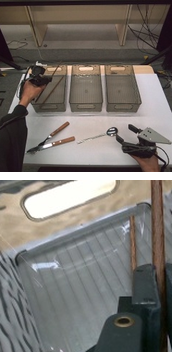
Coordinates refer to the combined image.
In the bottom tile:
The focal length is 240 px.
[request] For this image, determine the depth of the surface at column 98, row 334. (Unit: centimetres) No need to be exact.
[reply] Approx. 20 centimetres
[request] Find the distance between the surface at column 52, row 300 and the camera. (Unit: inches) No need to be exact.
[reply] Approx. 9 inches
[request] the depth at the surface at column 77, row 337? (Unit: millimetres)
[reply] Approx. 198 millimetres
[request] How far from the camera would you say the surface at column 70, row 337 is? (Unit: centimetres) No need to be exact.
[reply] Approx. 20 centimetres
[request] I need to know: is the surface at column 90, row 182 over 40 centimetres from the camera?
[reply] No
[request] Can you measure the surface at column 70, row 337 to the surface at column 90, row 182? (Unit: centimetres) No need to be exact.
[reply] Approx. 13 centimetres
